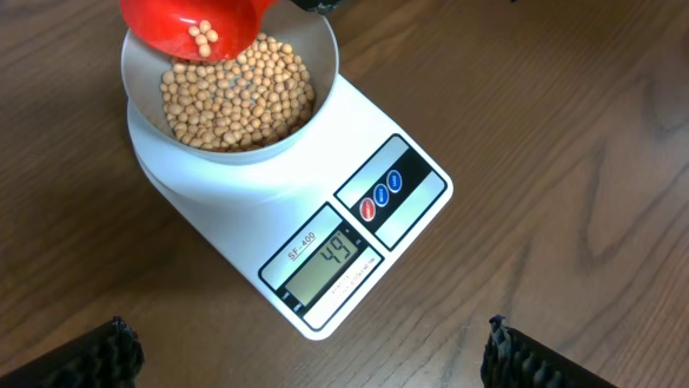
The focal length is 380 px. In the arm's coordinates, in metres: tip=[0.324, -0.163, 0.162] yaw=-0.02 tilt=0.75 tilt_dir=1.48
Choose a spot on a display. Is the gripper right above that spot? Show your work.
Display: at (333, 254)
Spot straight below the gripper: (296, 336)
Gap right in the image ≈ 0.023 m
Gap up in the image ≈ 0.052 m
Image right, in the arm's axes = (cos(yaw), sin(yaw)) = (cos(-0.02), sin(-0.02)) = (1.000, -0.020)
Image up, in the arm's axes = (-sin(yaw), cos(yaw)) = (0.020, 1.000)
Move = gap right × image right + gap up × image up = 0.023 × (1.000, -0.020) + 0.052 × (0.020, 1.000) = (0.024, 0.052) m
Goal = tip + move = (0.324, -0.163) + (0.024, 0.052) = (0.348, -0.111) m
Distance to move = √(0.024² + 0.052²) = 0.057 m
Lined up (within 0.02 m)? 0.057 ≥ 0.02, so no
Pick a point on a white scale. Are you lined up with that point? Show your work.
White scale: at (313, 216)
Spot straight below the gripper: (296, 336)
Gap right in the image ≈ 0.009 m
Gap up in the image ≈ 0.077 m
Image right, in the arm's axes = (cos(yaw), sin(yaw)) = (cos(-0.02), sin(-0.02)) = (1.000, -0.020)
Image up, in the arm's axes = (-sin(yaw), cos(yaw)) = (0.020, 1.000)
Move = gap right × image right + gap up × image up = 0.009 × (1.000, -0.020) + 0.077 × (0.020, 1.000) = (0.011, 0.077) m
Goal = tip + move = (0.324, -0.163) + (0.011, 0.077) = (0.335, -0.086) m
Distance to move = √(0.011² + 0.077²) = 0.078 m
Lined up (within 0.02 m)? 0.078 ≥ 0.02, so no
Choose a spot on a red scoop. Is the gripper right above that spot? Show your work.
Red scoop: at (159, 19)
Spot straight below the gripper: (296, 336)
Gap right in the image ≈ -0.074 m
Gap up in the image ≈ 0.152 m
Image right, in the arm's axes = (cos(yaw), sin(yaw)) = (cos(-0.02), sin(-0.02)) = (1.000, -0.020)
Image up, in the arm's axes = (-sin(yaw), cos(yaw)) = (0.020, 1.000)
Move = gap right × image right + gap up × image up = -0.074 × (1.000, -0.020) + 0.152 × (0.020, 1.000) = (-0.071, 0.153) m
Goal = tip + move = (0.324, -0.163) + (-0.071, 0.153) = (0.253, -0.010) m
Distance to move = √((-0.071)² + 0.153²) = 0.169 m
Lined up (within 0.02 m)? 0.169 ≥ 0.02, so no
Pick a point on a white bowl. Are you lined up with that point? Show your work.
White bowl: at (300, 28)
Spot straight below the gripper: (296, 336)
Gap right in the image ≈ -0.004 m
Gap up in the image ≈ 0.187 m
Image right, in the arm's axes = (cos(yaw), sin(yaw)) = (cos(-0.02), sin(-0.02)) = (1.000, -0.020)
Image up, in the arm's axes = (-sin(yaw), cos(yaw)) = (0.020, 1.000)
Move = gap right × image right + gap up × image up = -0.004 × (1.000, -0.020) + 0.187 × (0.020, 1.000) = (0.000, 0.187) m
Goal = tip + move = (0.324, -0.163) + (0.000, 0.187) = (0.324, 0.024) m
Distance to move = √(0.000² + 0.187²) = 0.187 m
Lined up (within 0.02 m)? 0.187 ≥ 0.02, so no
